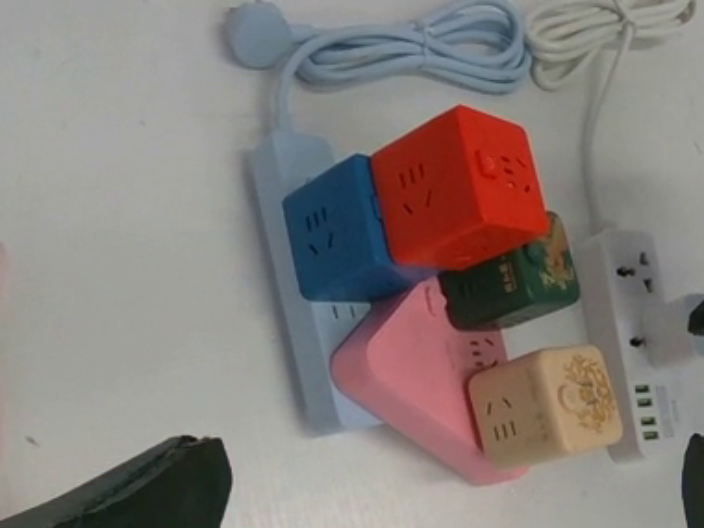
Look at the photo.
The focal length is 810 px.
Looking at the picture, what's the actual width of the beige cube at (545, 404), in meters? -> 0.076 meters wide.
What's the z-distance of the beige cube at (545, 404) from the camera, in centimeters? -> 41.4 centimeters or so.
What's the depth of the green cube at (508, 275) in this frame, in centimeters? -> Maybe 43.4 centimeters.
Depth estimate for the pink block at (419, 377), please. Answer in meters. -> I'd estimate 0.436 meters.
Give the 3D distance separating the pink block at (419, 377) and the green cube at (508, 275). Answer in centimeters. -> Straight line: 7.3 centimeters.
